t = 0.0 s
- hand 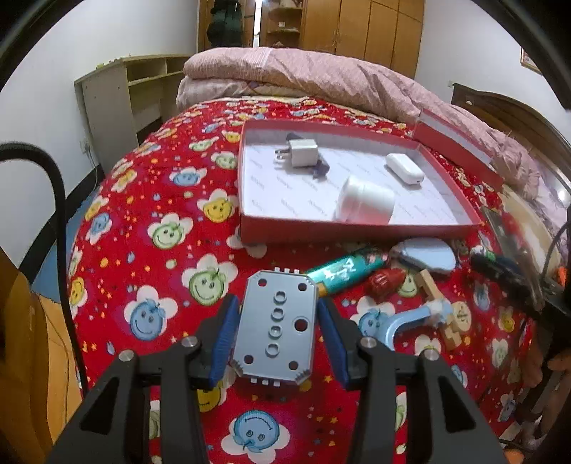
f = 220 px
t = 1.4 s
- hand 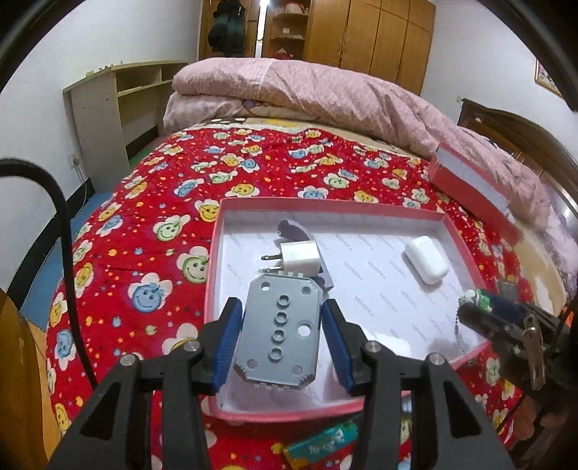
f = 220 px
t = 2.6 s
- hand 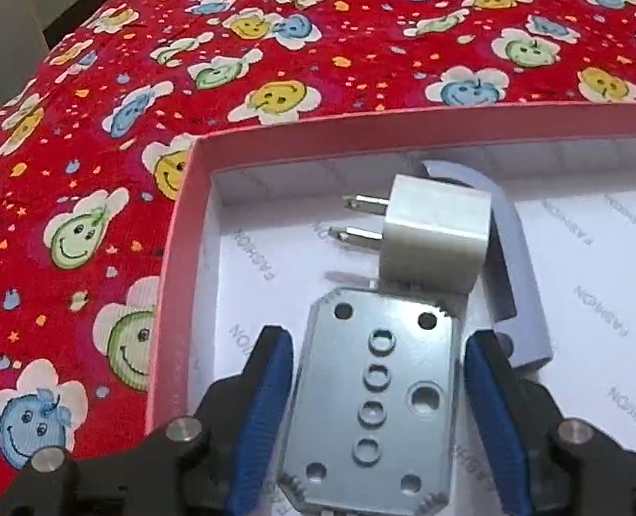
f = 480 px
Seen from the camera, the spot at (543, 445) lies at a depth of 7.3 centimeters.
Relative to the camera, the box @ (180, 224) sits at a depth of 12.4 centimeters.
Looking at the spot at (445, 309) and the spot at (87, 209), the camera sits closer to the spot at (445, 309).
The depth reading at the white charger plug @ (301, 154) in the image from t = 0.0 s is 21.8 centimeters.
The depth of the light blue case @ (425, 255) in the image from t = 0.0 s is 16.4 centimeters.
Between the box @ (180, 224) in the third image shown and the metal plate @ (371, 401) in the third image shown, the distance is 6.8 centimeters.
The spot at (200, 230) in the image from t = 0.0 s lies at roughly 17.5 centimeters from the camera.
